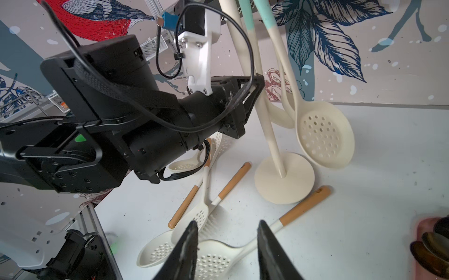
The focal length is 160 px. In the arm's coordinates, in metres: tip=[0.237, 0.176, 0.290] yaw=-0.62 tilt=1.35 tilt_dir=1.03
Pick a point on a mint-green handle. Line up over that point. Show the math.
Mint-green handle: at (247, 15)
Spot straight below the gripper: below the image
Gap right in the image: about 0.054 m
Gap up in the image: about 0.232 m
Image right, in the arm's axes = (cos(yaw), sin(yaw)) = (cos(-0.62), sin(-0.62)) = (0.814, -0.581)
Image up, in the arm's axes = (-sin(yaw), cos(yaw)) = (0.581, 0.814)
Move = gap right * image right + gap up * image up = 0.054 * (0.814, -0.581) + 0.232 * (0.581, 0.814) = (0.179, 0.157) m
New position = tip + move = (0.237, 0.176) + (0.179, 0.157) = (0.416, 0.333) m
Distance to move = sqrt(0.179^2 + 0.157^2) = 0.238 m
Lined up already (within 0.02 m)? 0.238 >= 0.02, so no
